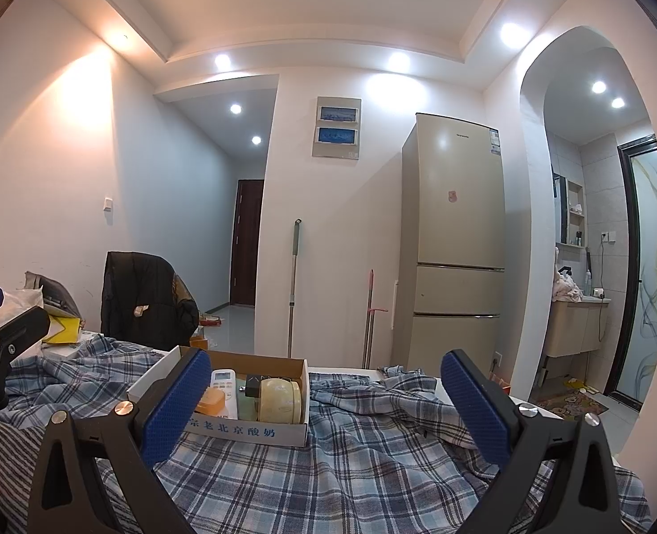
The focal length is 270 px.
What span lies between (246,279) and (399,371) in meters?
4.242

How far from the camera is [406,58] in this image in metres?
1.539

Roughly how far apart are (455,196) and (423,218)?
21.6 centimetres

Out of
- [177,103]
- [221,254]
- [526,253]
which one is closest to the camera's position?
[526,253]

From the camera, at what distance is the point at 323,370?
53.2cm

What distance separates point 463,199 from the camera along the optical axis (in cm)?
125.6

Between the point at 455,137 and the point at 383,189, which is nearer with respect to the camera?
the point at 455,137

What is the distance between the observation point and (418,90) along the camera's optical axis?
1.738 metres

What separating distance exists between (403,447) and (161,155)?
294.1 centimetres

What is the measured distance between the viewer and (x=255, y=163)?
4364mm

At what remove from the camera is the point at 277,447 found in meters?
0.270

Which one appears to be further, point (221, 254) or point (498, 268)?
point (221, 254)

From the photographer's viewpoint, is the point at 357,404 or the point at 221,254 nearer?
the point at 357,404

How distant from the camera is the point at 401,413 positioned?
33.9 centimetres

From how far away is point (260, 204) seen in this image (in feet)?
14.555

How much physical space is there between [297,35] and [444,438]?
2231 mm

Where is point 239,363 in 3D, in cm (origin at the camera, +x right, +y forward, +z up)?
(-15.4, 43.9, -16.8)

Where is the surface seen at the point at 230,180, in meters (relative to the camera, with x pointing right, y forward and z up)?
(-1.609, 4.139, 1.431)

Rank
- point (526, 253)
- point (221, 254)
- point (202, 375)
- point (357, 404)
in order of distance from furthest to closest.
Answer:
1. point (221, 254)
2. point (526, 253)
3. point (357, 404)
4. point (202, 375)

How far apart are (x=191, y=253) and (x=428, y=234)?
2.850m

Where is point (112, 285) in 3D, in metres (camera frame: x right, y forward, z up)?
(-1.237, 1.206, -0.103)

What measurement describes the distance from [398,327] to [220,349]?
172.3cm

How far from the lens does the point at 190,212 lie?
9.817 feet
